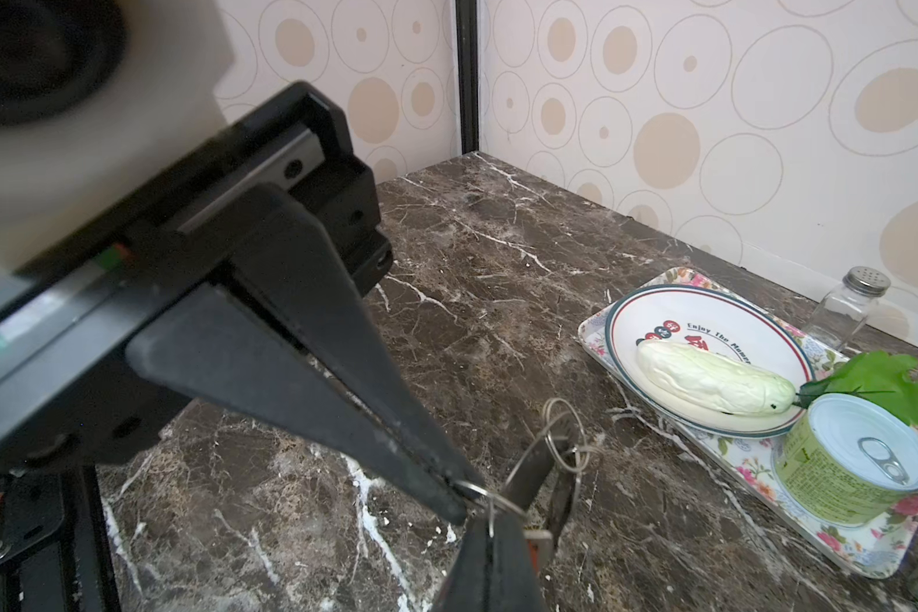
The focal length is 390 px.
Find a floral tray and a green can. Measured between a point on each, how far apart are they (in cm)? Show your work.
Floral tray: at (864, 549), depth ≈ 29.2 cm
Green can: at (853, 459), depth ≈ 27.7 cm
Difference in the image plane ≈ 7.1 cm
Depth difference = 29.2 − 27.7 = 1.5 cm
Straight-line distance = √(difference in the image plane² + depth difference²) = √(7.1² + 1.5²) = 7.3 cm
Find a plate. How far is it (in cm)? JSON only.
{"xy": [705, 318], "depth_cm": 45.4}
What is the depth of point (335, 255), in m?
0.093
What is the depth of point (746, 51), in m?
0.483
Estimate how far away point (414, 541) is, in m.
0.295
